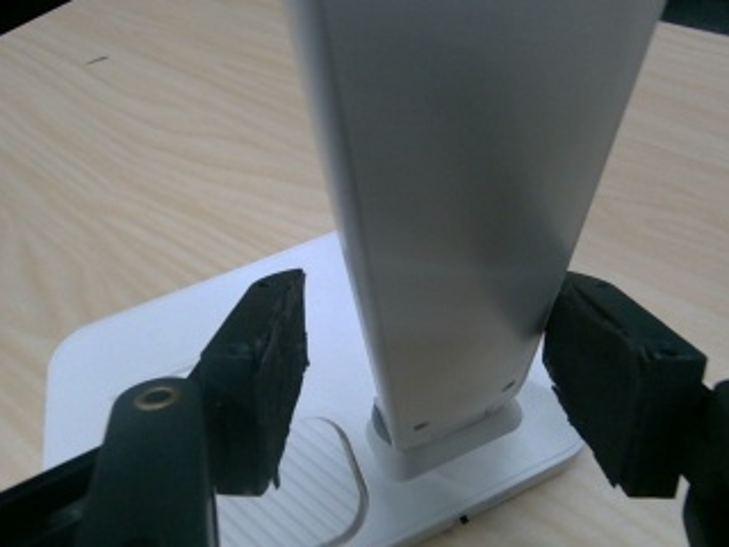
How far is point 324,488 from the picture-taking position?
6.13 inches

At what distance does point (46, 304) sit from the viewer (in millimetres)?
227

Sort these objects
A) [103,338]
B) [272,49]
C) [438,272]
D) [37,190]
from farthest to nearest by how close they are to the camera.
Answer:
[272,49]
[37,190]
[103,338]
[438,272]

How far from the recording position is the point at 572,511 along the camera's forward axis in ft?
0.49

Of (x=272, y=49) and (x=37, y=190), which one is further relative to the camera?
(x=272, y=49)

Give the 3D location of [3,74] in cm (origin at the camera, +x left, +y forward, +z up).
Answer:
(26.0, 36.4, 14.4)

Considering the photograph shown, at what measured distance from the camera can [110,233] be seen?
9.82 inches

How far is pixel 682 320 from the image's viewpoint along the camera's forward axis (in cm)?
18.2

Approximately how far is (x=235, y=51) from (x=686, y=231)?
0.30m

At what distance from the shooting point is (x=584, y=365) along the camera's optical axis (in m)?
0.08

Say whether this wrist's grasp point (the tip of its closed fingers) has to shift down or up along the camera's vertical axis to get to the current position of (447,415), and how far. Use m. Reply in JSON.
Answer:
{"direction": "down", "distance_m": 0.029}

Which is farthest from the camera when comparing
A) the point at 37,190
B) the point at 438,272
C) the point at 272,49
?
the point at 272,49

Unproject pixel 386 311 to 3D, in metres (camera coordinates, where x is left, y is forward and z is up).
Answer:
(-0.003, 0.072, -0.005)

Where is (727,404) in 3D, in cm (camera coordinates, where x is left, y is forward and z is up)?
(-4.7, 6.2, -1.7)

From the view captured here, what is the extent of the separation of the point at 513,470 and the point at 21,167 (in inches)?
12.14

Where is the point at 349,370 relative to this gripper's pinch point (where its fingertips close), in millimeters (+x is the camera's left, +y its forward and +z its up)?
(18, 69, -29)

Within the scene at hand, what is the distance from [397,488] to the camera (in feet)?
0.51

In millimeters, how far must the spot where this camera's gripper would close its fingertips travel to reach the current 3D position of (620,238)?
139

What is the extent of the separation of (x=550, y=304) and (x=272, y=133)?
22.8 centimetres

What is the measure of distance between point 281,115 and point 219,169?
0.174 ft

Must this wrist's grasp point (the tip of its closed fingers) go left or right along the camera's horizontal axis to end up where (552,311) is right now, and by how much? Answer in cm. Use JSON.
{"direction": "right", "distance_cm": 2.3}

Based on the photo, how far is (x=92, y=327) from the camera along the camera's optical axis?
0.703 feet

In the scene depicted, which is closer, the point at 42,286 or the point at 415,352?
the point at 415,352

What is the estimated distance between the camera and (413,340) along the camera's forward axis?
3.20 inches

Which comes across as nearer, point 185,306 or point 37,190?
point 185,306

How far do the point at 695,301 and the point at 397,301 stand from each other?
0.17 metres

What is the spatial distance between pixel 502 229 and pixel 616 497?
12.9 cm
